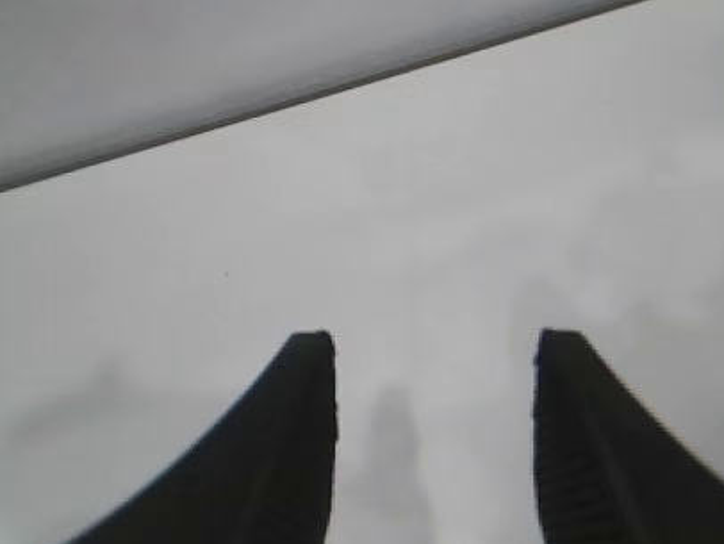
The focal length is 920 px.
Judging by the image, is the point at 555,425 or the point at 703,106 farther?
the point at 703,106

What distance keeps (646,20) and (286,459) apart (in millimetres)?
249

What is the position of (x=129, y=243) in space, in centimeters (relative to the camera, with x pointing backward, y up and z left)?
(-26.2, 0.8, 6.4)

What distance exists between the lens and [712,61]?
291 millimetres

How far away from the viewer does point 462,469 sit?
24.7 centimetres

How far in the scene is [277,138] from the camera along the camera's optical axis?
27.4 cm

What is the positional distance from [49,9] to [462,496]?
15.7 centimetres

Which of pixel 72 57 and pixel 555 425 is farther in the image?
pixel 72 57

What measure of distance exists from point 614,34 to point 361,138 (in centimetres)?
9.3

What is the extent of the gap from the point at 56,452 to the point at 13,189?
7.4 cm

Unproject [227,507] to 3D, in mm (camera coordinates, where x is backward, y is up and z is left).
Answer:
(-82, -20, 11)

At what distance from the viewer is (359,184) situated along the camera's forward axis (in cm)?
27.1

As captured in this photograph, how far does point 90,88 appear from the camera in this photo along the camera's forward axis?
0.832 ft

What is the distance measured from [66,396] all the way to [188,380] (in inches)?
1.18

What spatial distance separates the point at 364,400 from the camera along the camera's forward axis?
252 millimetres

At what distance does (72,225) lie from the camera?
26.3 centimetres

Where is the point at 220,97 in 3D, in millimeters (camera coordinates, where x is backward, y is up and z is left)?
(-279, 53, 43)

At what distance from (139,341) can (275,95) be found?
0.281 ft

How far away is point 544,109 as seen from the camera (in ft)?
0.93

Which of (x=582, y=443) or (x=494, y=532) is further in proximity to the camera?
(x=494, y=532)

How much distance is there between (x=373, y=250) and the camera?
10.42 inches
